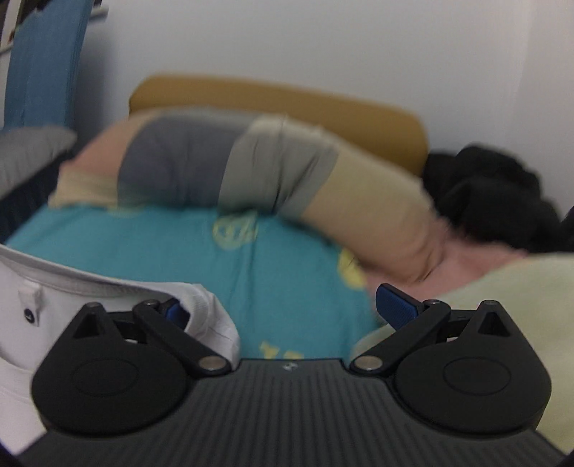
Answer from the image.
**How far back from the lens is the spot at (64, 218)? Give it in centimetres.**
That's 28.5 cm.

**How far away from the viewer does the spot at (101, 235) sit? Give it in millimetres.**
About 283 mm from the camera.

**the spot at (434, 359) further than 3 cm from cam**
Yes

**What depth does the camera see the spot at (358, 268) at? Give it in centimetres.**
The depth is 34.1 cm.

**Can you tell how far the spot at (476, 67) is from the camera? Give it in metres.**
It's roughly 0.609 m from the lens.

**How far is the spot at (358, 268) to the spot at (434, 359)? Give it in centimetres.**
Roughly 29.4 cm in a straight line.

